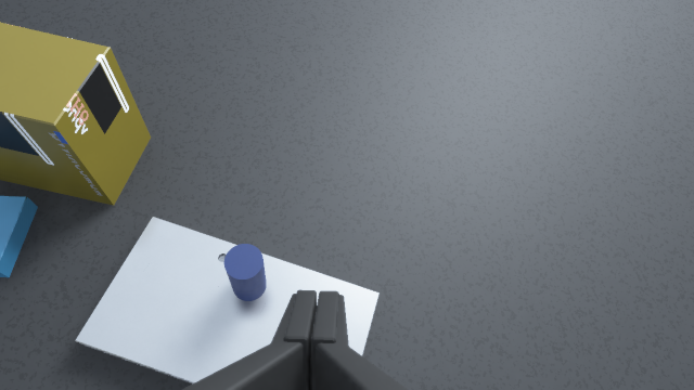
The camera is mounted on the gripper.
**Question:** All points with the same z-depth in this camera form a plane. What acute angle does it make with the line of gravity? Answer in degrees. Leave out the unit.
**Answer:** 59

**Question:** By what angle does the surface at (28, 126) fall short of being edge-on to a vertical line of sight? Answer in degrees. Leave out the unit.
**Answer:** 0

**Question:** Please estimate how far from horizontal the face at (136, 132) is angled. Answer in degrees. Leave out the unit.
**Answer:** 90

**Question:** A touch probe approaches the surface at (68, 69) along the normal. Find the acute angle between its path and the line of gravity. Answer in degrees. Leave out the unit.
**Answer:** 0

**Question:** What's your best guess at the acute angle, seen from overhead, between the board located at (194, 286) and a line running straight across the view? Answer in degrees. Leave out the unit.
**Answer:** 17

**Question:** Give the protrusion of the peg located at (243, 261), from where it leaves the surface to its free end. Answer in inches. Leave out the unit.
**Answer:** 1.6

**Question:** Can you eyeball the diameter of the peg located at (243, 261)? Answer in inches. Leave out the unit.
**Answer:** 0.8

